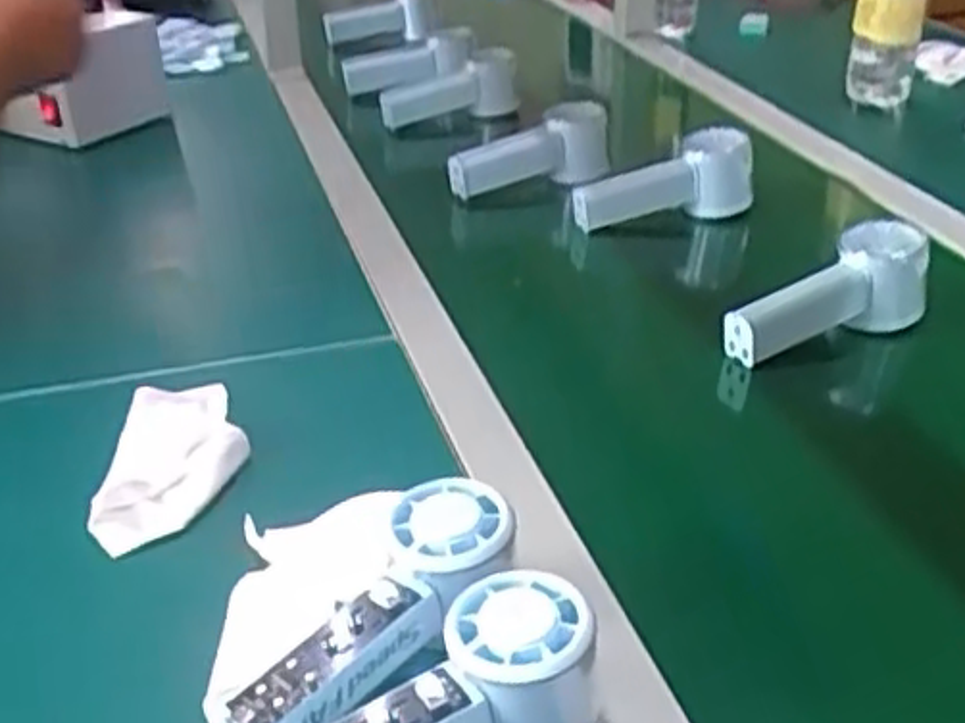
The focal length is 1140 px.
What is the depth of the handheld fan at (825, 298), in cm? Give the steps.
Edge pixels: (724, 317), (928, 264)
Real span: about 13.9 cm
Span in pixels = sqrt((928 - 724)^2 + (317 - 264)^2) = 211 px
Distance from the camera = focal length * real span / span in pixels = 1140 * 13.9 / 211 = 75.1 cm
